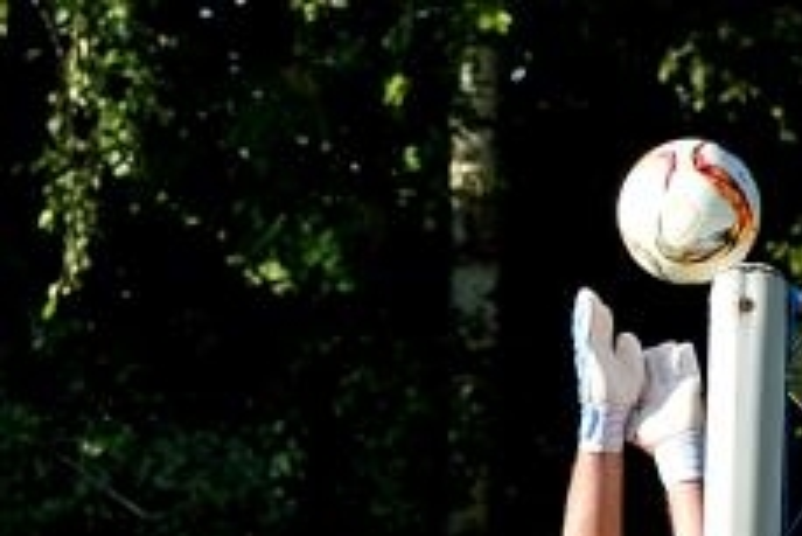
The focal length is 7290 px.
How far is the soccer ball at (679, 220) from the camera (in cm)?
1119.5
